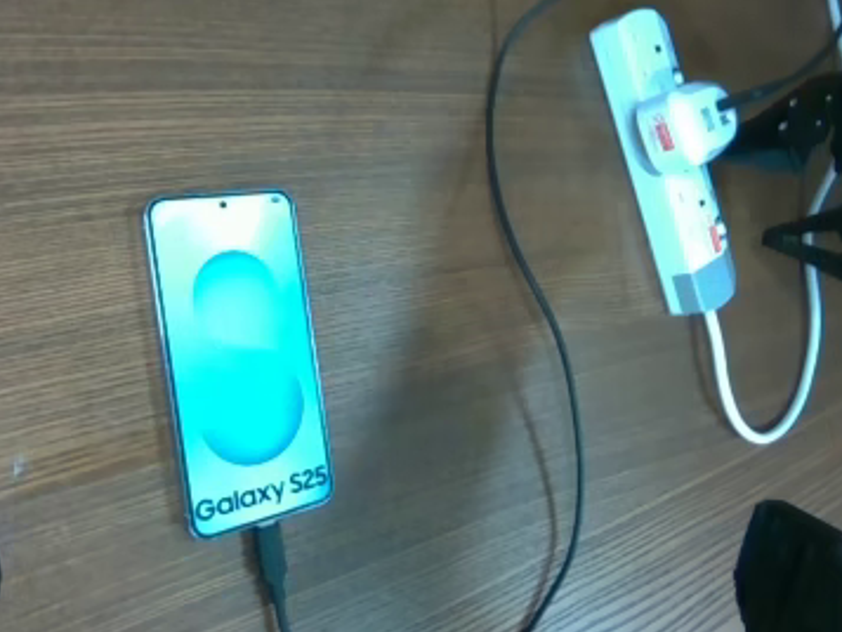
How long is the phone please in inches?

5.7 inches.

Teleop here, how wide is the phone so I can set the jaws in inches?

2.7 inches.

